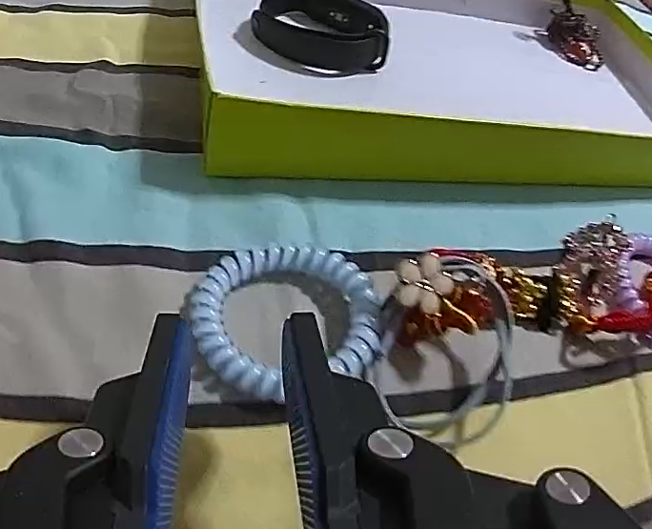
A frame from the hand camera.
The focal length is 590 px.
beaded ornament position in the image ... (573, 37)
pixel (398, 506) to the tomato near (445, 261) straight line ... Not visible.
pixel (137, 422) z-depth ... 0.084m.
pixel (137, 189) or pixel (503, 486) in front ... Pixel (503, 486).
